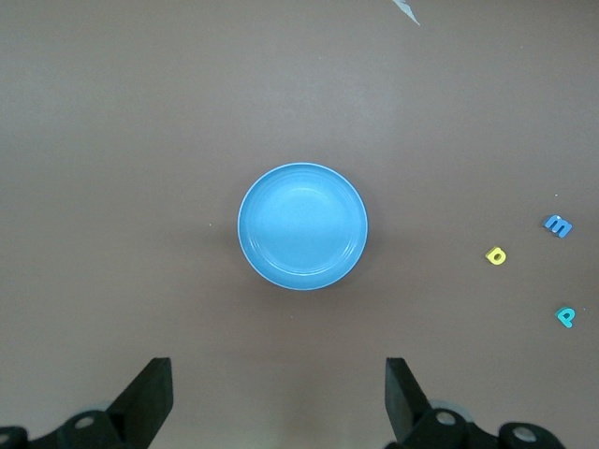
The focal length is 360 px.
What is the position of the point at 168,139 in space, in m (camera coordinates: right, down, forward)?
(-0.207, -0.138, 0.560)

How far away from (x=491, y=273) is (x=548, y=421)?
288 mm

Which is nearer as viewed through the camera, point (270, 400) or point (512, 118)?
point (512, 118)

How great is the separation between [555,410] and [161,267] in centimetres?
70.9

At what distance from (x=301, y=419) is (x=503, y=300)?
39.7cm

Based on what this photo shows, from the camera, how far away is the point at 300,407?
632mm

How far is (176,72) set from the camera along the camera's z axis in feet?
1.775

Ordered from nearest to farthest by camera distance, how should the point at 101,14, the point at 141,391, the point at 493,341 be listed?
the point at 141,391
the point at 101,14
the point at 493,341

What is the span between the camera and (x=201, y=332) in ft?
2.016

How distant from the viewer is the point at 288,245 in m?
0.573

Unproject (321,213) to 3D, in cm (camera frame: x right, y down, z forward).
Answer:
(2.9, -2.3, 56.4)

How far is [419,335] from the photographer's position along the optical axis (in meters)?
0.599

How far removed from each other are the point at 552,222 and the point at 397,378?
553 millimetres

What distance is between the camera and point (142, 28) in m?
0.532

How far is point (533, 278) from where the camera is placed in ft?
1.888

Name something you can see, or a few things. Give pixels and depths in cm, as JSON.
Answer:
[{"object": "empty blue plate", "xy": [301, 227], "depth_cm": 56.9}]

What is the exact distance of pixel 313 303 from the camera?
0.597 m

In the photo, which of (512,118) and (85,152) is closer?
(512,118)
